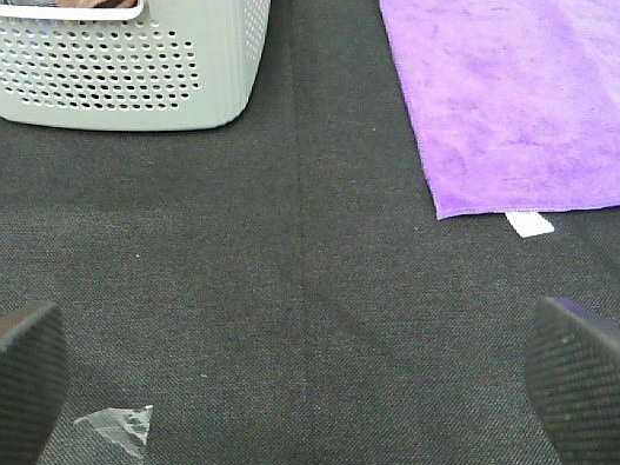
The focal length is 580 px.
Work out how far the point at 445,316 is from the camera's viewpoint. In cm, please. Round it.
39 centimetres or so.

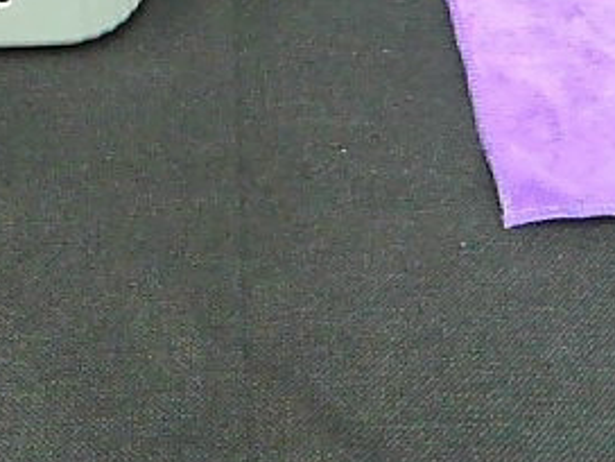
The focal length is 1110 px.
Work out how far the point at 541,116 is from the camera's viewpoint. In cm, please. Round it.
47 centimetres or so.

